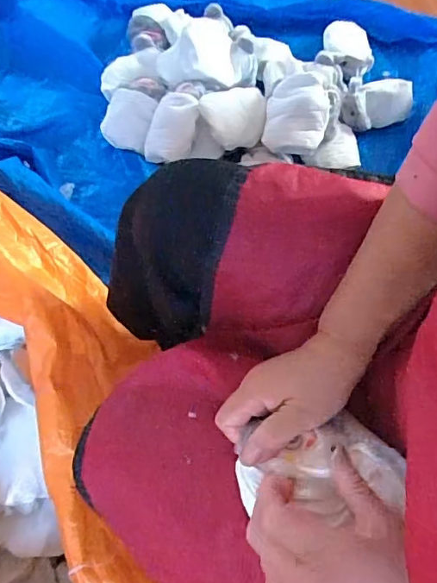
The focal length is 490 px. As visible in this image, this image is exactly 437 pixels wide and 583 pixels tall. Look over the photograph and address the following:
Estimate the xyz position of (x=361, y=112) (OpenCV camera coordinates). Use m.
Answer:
(0.301, -0.376, 1.040)

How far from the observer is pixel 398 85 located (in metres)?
1.04

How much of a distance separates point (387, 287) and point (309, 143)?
2.138 feet

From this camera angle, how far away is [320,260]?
0.44 meters

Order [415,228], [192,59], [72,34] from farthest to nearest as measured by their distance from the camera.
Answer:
1. [72,34]
2. [192,59]
3. [415,228]

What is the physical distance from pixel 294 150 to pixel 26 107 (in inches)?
23.60

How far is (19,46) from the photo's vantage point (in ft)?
3.72

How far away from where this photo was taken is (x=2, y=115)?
1.08 m

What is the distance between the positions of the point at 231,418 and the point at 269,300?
11.5cm

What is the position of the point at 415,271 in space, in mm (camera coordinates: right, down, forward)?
(149, -15, 376)

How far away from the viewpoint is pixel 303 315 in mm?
446

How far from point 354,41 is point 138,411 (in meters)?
1.03

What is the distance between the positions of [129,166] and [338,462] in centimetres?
83.0

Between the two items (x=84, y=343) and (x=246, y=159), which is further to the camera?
(x=246, y=159)

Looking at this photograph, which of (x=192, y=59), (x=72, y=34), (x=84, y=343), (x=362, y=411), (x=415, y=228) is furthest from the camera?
(x=72, y=34)

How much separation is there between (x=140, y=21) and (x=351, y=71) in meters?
0.49

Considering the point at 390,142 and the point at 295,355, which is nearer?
the point at 295,355

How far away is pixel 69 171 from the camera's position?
1057mm

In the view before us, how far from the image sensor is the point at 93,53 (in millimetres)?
1164

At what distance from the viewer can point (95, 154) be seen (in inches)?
42.41

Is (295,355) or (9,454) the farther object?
(9,454)

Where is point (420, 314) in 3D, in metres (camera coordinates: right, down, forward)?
(0.162, 0.018, 0.397)

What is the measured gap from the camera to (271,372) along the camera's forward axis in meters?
0.39
